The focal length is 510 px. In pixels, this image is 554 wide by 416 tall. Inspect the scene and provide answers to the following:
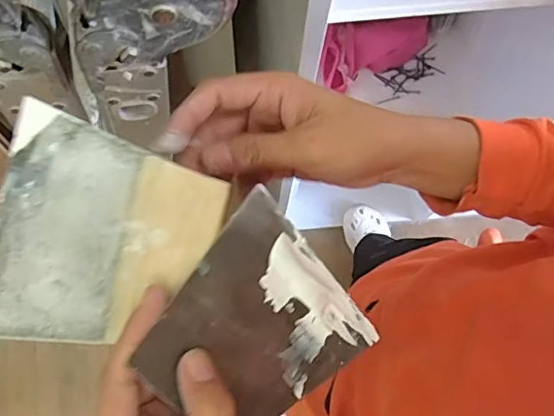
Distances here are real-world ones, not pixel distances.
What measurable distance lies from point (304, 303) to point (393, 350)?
0.161m

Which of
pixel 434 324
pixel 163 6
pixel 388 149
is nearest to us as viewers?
pixel 388 149

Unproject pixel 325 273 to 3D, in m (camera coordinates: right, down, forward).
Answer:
(0.024, 0.033, 0.257)

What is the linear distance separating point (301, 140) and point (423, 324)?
7.43 inches

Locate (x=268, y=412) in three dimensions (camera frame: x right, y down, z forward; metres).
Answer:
(-0.004, 0.103, 0.255)

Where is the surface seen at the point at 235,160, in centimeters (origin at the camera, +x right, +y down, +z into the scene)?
(-2.2, -2.5, 27.6)

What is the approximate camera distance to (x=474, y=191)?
338mm

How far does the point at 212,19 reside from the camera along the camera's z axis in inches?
13.86

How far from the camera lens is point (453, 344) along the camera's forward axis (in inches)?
13.19

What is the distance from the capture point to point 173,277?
229 millimetres

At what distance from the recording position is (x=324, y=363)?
268 millimetres

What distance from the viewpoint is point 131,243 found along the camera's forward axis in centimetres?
22.9

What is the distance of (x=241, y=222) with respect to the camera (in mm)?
235

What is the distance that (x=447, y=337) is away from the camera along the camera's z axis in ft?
1.137

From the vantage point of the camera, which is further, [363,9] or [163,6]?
[363,9]

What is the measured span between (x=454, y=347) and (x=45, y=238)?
0.254m

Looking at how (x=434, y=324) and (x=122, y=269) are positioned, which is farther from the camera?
(x=434, y=324)

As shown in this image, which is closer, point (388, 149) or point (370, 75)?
point (388, 149)

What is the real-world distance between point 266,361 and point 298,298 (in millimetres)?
34

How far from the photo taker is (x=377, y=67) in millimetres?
1037

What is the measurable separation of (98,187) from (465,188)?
9.21 inches

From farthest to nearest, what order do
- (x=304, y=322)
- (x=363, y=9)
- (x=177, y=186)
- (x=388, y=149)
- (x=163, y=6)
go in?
(x=363, y=9) → (x=163, y=6) → (x=388, y=149) → (x=304, y=322) → (x=177, y=186)

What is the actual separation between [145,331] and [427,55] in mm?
970
